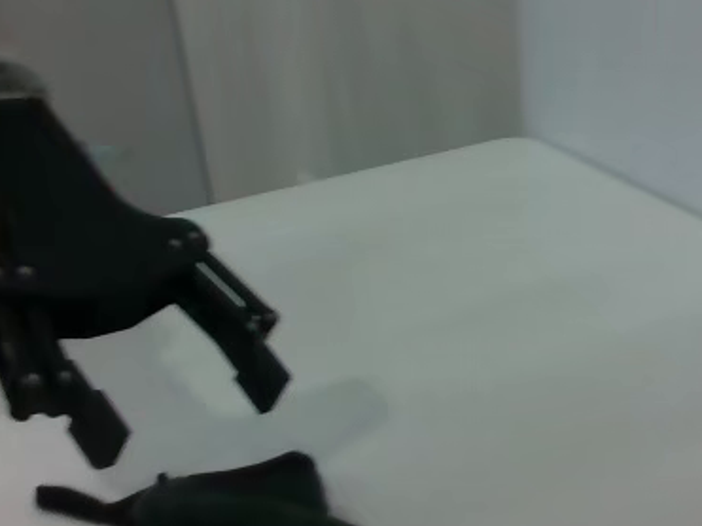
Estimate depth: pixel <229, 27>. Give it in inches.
73.3
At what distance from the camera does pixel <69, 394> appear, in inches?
15.6
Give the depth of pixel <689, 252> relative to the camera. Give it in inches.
28.7
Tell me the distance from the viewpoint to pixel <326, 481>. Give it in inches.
21.0
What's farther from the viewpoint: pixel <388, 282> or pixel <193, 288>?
pixel <388, 282>
